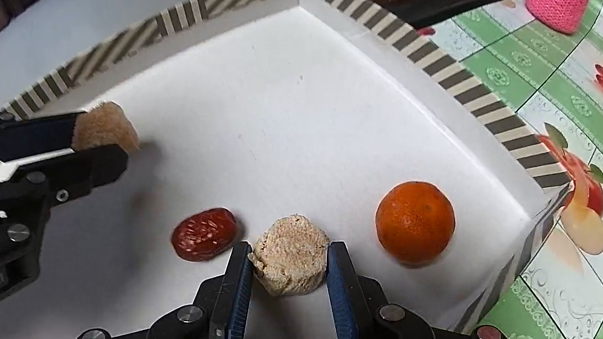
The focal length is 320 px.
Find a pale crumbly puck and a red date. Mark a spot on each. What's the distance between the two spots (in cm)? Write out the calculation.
Pale crumbly puck: at (292, 260), depth: about 11.5 cm
Red date: at (203, 233), depth: about 12.5 cm
Gap in the image plane: about 3.6 cm
Depth gap = 12.5 - 11.5 = 1.0 cm
Straight-line distance = sqrt(gap in the image plane^2 + depth gap^2) = sqrt(3.6^2 + 1.0^2) = 3.7 cm
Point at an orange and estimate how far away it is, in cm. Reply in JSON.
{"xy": [414, 222], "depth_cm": 11.1}
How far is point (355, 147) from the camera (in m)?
0.159
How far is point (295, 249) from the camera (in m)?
0.117
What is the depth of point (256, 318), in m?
0.119
